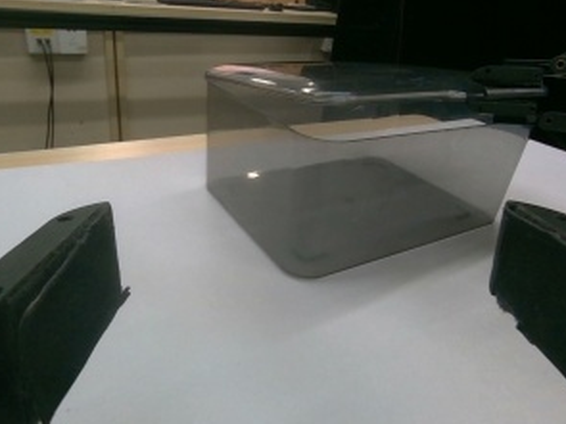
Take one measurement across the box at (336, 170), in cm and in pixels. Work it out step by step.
Real size ≈ 25.2 cm
Opposite edges: (208, 170), (513, 170)
Size in pixels = 513 − 208 = 305 px
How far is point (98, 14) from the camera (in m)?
0.99
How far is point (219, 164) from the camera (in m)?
0.34
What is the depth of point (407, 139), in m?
0.26
